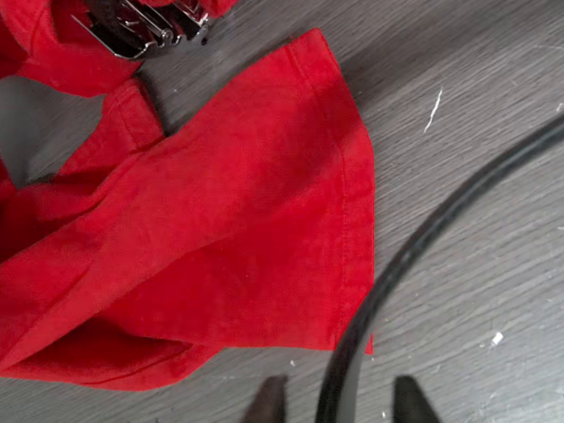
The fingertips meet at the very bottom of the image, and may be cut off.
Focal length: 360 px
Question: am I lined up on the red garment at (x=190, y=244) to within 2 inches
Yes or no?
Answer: no

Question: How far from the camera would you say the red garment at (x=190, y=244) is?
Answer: 7.4 inches

